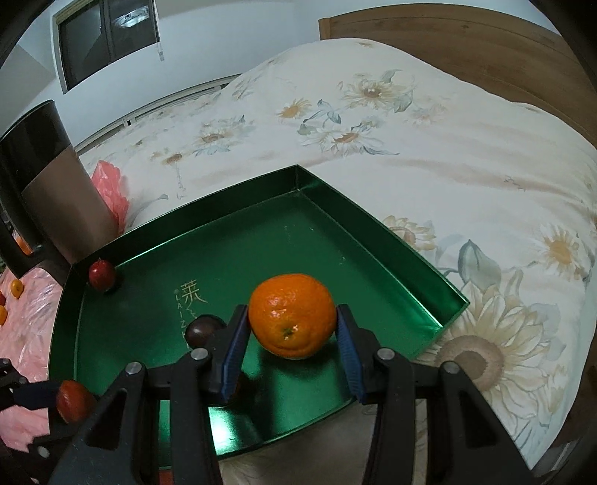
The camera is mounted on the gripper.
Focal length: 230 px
direction to move the red fruit near [102, 273] to reach the orange near [291, 309], left or right: right
The red fruit near [102, 273] sits, compared with the green tray near [200, 258], to the left in the photo.
The side of the image the orange near [291, 309] must move toward to reach the flowered bed cover near [409, 152] is the right.
versus the orange near [291, 309], the red fruit near [102, 273] in camera depth: farther
